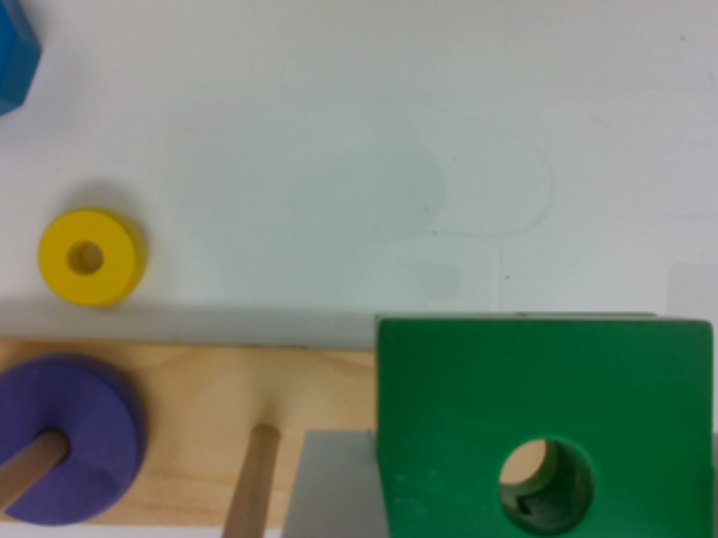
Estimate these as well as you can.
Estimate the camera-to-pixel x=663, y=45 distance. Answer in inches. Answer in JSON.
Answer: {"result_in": 13.7}
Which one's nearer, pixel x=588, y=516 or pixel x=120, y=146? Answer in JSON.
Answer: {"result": "pixel x=588, y=516"}
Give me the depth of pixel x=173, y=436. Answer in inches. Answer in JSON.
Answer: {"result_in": 12.8}
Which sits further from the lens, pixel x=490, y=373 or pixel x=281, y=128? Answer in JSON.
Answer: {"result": "pixel x=281, y=128"}
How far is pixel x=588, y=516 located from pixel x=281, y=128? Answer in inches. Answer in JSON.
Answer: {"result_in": 10.5}
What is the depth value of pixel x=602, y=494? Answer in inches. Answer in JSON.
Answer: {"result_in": 4.4}
